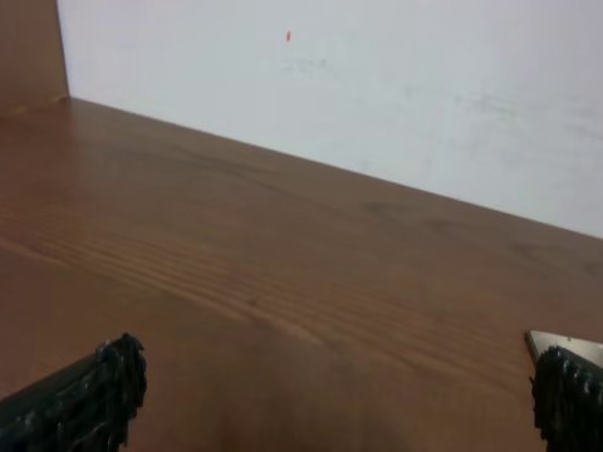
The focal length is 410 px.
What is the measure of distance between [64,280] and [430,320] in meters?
0.31

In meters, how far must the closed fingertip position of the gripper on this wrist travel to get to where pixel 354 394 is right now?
0.21

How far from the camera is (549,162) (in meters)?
0.53

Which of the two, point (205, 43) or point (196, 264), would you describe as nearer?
point (196, 264)

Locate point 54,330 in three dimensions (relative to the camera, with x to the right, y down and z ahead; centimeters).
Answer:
(-17.1, 7.3, 29.9)

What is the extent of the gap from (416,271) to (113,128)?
47.3 centimetres

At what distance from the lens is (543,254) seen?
0.48 m

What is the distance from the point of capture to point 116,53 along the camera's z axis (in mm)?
637

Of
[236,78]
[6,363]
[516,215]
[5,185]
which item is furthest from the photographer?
[236,78]

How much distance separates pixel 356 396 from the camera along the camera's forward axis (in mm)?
282

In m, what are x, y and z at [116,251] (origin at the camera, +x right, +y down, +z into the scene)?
(-0.164, 0.023, 0.380)

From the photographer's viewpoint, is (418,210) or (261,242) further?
(418,210)

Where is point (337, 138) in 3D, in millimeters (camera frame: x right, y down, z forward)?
(54, -128, 599)

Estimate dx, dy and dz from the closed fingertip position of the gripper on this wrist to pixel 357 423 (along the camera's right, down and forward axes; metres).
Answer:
(0.029, 0.096, 0.169)

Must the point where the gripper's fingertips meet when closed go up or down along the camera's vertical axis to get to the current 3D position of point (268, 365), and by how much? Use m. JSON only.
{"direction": "down", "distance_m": 0.067}

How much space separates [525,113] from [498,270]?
22.6 centimetres

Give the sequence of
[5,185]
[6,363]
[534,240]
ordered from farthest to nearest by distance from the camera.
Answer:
[534,240] > [5,185] > [6,363]

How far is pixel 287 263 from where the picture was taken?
40.0 centimetres

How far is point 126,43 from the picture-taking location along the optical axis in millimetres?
626

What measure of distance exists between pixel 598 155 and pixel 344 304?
42.2cm

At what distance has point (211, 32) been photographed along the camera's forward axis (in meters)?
0.58

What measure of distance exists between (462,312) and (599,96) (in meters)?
0.35

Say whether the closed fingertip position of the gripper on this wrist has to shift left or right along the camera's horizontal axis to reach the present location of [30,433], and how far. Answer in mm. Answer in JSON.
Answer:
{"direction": "left", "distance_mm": 51}

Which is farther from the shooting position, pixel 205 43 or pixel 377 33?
pixel 205 43

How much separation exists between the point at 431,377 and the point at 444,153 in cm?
35.7

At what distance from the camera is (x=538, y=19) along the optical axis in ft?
1.52

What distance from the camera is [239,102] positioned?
0.62 metres
